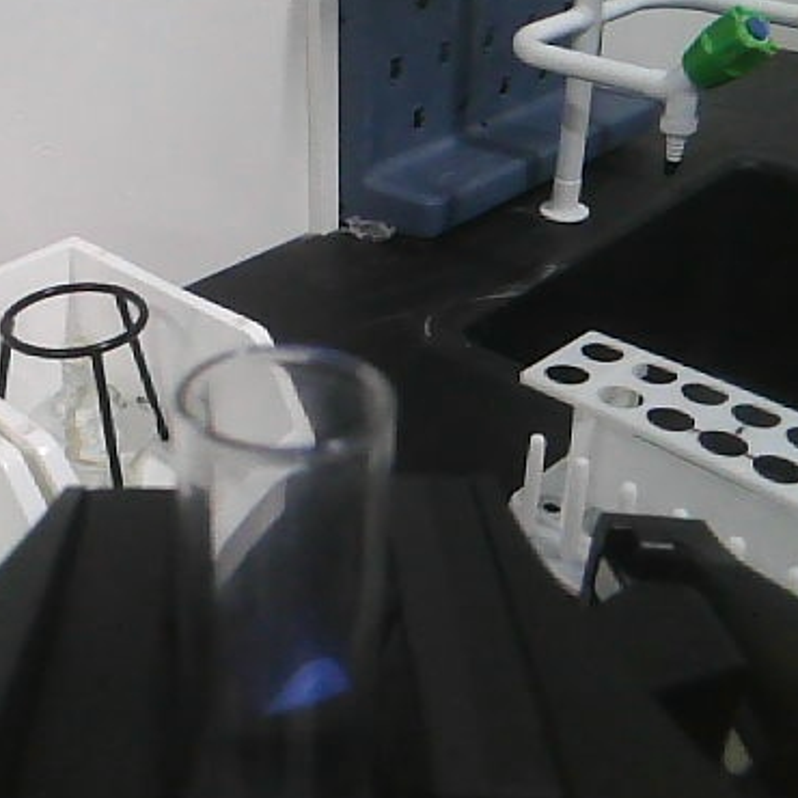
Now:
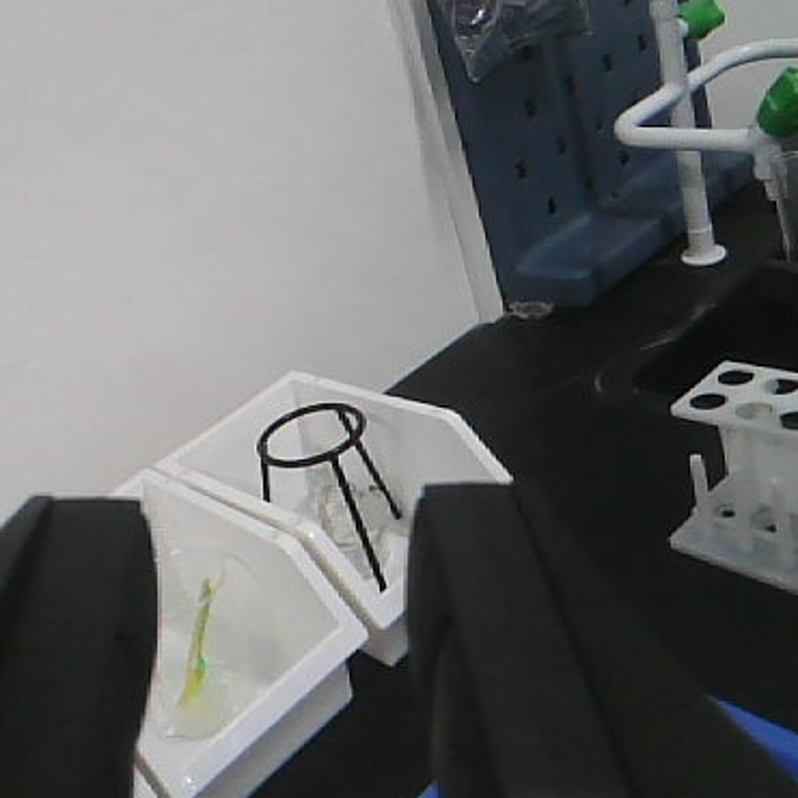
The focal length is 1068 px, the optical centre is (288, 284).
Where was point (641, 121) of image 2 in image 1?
[547, 39]
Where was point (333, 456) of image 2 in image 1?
[97, 352]
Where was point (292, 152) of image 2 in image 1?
out of view
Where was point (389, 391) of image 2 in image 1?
[189, 286]
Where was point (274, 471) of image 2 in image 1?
[18, 356]
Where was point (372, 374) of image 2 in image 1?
[176, 264]
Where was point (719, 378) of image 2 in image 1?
[582, 349]
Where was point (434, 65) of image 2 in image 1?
out of view
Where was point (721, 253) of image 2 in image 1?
[583, 213]
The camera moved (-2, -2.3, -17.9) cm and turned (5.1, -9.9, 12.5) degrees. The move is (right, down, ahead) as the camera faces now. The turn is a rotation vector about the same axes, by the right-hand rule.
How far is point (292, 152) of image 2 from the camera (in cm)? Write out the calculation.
Same point in image 1: out of view, so can't triangulate
Depth ≈ 97.6 cm
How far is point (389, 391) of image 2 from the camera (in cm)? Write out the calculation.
Same point in image 1: (189, 286)
Lens distortion: small
Corrected for the turn = (189, 286) rotated by (-5.1, 9.9, -12.5) degrees = (386, 382)
Parallax in y = 382 - 391 = -9 px, too small to triangulate
Depth ≈ 107.6 cm
